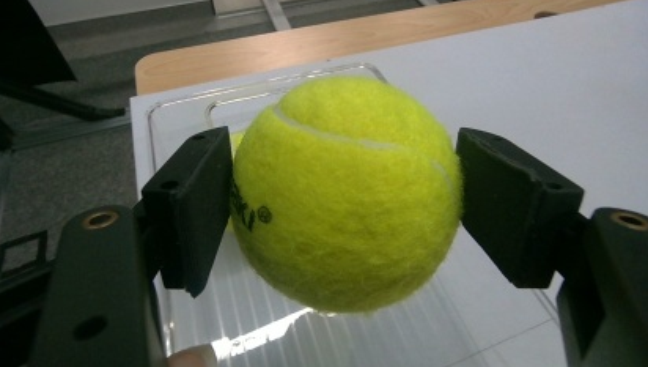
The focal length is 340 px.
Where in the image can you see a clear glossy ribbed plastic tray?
[247, 326]

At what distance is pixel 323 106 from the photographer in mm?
73

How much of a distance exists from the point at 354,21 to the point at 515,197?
17.22 inches

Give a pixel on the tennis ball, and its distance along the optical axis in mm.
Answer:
(349, 197), 66 mm

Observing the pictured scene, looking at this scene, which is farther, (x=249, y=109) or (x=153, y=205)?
(x=249, y=109)

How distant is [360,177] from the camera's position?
0.066 metres

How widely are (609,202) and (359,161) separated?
0.307 meters

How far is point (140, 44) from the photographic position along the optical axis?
1458 millimetres

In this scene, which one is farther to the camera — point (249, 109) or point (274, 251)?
point (249, 109)

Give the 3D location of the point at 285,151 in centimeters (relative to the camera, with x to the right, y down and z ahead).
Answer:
(-0.8, -0.6, 7.0)

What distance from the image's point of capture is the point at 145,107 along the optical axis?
316 millimetres

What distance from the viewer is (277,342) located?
0.198 meters

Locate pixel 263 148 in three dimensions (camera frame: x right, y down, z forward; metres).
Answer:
(-0.013, -0.007, 0.073)

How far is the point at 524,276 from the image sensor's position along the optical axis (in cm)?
8.1

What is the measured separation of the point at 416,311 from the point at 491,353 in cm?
4.9

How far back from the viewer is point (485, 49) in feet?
1.289

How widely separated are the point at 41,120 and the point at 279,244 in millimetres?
1489

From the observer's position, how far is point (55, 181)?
3.413 feet

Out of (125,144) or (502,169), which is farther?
(125,144)
